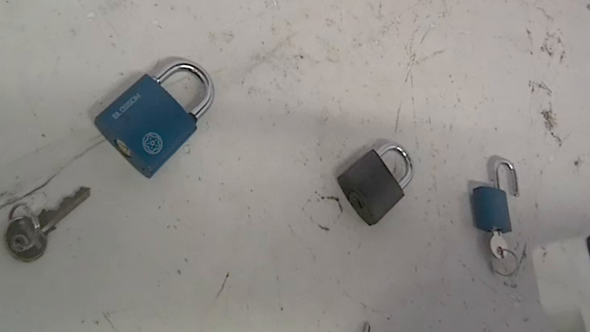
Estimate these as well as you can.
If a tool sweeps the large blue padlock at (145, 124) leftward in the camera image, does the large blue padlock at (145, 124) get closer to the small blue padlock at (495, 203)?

no

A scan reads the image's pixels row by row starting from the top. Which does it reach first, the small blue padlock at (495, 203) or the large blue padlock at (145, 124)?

the large blue padlock

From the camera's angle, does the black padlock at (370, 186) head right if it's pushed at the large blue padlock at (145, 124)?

no

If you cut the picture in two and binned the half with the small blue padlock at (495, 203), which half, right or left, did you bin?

right

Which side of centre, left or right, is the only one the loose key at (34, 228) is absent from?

right

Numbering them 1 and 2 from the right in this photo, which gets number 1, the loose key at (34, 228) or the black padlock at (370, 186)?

the black padlock

